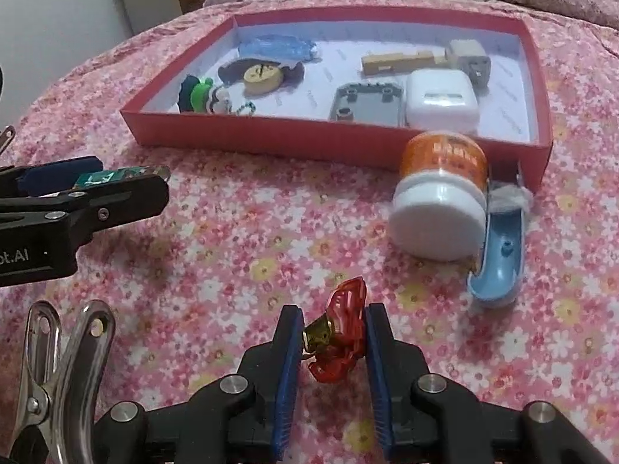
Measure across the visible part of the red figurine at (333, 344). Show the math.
True span ≈ 3.3 cm
Opposite edges: (333, 383), (335, 288)
Span in the image = √((335 - 333)² + (383 - 288)²) = 95 px
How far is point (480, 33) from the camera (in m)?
0.259
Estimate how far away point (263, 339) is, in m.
0.147
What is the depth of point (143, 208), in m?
0.143
